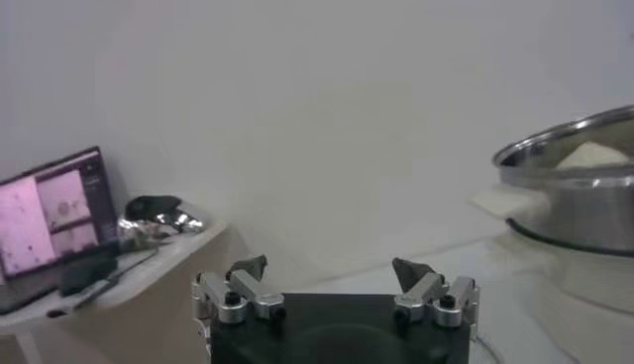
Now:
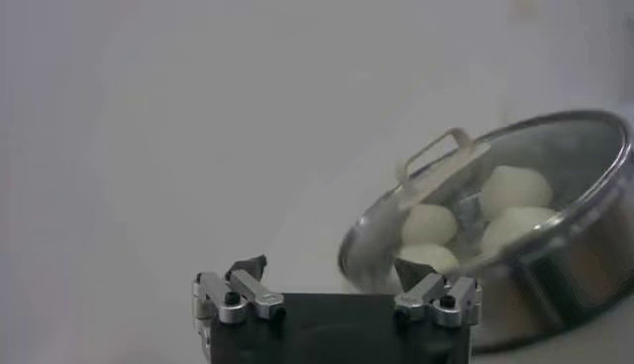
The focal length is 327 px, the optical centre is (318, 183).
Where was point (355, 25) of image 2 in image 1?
out of view
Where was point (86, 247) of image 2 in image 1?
[236, 126]
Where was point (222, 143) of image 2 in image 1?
[373, 58]
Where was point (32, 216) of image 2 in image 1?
[203, 88]
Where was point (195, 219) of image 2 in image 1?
[330, 124]
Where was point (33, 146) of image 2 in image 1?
[216, 28]
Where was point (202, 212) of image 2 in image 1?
[338, 119]
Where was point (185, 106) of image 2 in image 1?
[349, 14]
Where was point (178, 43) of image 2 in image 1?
out of view
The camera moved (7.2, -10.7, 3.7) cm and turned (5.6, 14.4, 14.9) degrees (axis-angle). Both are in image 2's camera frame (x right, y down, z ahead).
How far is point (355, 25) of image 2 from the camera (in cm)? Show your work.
In image 1: out of view, so can't triangulate
Estimated depth ≈ 65.6 cm
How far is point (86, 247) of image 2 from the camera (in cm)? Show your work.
In image 1: (236, 126)
Lens distortion: small
Corrected for the turn = (236, 126) rotated by (-5.6, -14.4, -14.9) degrees = (133, 190)
Disparity in y = 190 - 247 = -57 px
Pixels from centre = 190 - 183 = 7 px
Depth = (focal length · move down - pixels from centre · move ahead) / disparity = (327 · (-10.7) - 7 · 3.7) / (-57) = (-3498.9 - 25.9) / (-57) = -3524.8 / (-57) = 61.8 cm
